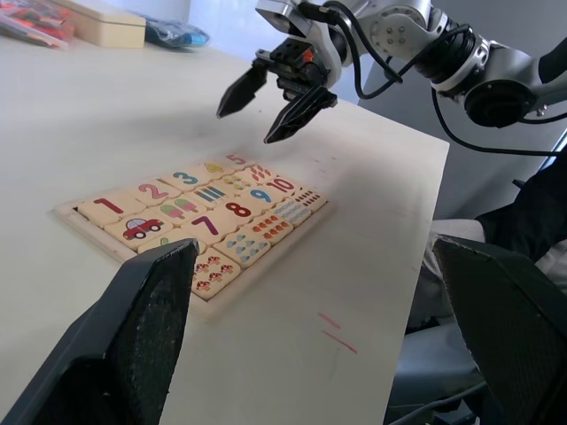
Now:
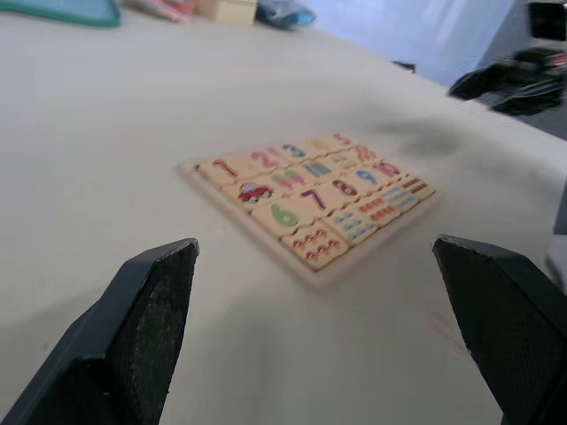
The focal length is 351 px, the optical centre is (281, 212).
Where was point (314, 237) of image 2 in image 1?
[205, 266]
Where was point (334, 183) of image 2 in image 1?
[227, 206]
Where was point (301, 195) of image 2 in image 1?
[192, 223]
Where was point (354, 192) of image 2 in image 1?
[248, 213]
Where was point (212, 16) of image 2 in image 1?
[96, 39]
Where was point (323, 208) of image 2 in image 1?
[216, 234]
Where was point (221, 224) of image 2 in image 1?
[104, 267]
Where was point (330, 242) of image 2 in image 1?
[222, 267]
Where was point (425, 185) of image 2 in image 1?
[318, 196]
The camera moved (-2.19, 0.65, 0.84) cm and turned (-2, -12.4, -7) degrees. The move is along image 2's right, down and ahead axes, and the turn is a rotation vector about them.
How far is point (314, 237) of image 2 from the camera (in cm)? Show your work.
Same point in image 1: (205, 266)
Lens distortion: small
Without the rotation = (205, 266) rotated by (2, 12.4, 7) degrees = (277, 248)
Shift in x = 277 - 314 = -37 px
Pixels from centre = 277 - 281 = -4 px
Depth = (focal length · move right - pixels from centre · move ahead) / shift = (351 · (-2.19) - (-4) · 0.84) / (-37) = (-768.69 - (-3.36)) / (-37) = -765.33 / (-37) = 20.7 cm
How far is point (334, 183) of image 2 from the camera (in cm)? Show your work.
Same point in image 1: (227, 206)
Lens distortion: small
Without the rotation = (227, 206) rotated by (2, 12.4, 7) degrees = (305, 192)
Shift in x = 305 - 334 = -29 px
Pixels from centre = 305 - 281 = 24 px
Depth = (focal length · move right - pixels from centre · move ahead) / shift = (351 · (-2.19) - 24 · 0.84) / (-29) = (-768.69 - 20.16) / (-29) = -788.85 / (-29) = 27.2 cm
